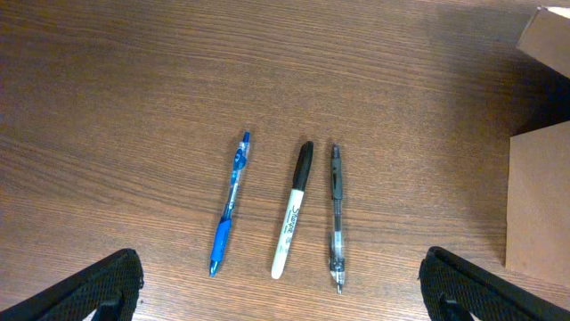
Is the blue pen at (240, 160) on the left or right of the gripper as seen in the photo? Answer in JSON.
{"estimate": "left"}
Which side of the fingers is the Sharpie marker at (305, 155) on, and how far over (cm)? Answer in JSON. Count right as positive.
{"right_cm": 2.0}
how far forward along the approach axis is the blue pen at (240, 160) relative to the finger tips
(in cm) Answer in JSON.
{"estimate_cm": 18.7}
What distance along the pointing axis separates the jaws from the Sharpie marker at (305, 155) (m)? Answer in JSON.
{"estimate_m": 0.190}
